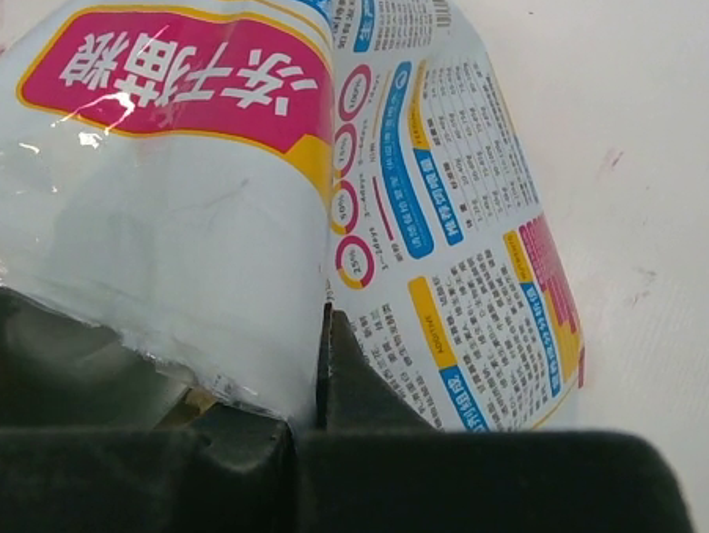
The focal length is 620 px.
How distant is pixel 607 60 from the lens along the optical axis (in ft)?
1.320

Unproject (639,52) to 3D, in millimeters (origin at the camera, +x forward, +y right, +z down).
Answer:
(403, 188, -142)

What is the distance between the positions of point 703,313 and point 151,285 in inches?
15.55

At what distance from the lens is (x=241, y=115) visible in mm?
125

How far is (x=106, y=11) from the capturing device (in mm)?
146

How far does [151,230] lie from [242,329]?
0.088 ft

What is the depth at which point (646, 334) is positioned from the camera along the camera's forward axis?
0.398 m

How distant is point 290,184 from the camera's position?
0.118 meters

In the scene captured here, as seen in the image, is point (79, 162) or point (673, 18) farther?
point (673, 18)

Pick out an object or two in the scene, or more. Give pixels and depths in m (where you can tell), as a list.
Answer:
- scoop bowl (14,359)
- bag (235,162): 0.117 m

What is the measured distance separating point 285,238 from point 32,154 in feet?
0.181

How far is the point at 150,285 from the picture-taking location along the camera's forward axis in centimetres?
10.3

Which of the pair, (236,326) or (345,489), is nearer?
(345,489)

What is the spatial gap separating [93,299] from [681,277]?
0.392 m

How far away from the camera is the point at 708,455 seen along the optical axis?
15.64 inches

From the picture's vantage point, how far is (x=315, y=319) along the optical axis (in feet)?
0.368

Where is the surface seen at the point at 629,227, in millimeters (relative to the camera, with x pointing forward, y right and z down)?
(400, 178, -26)

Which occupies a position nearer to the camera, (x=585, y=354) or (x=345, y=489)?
(x=345, y=489)
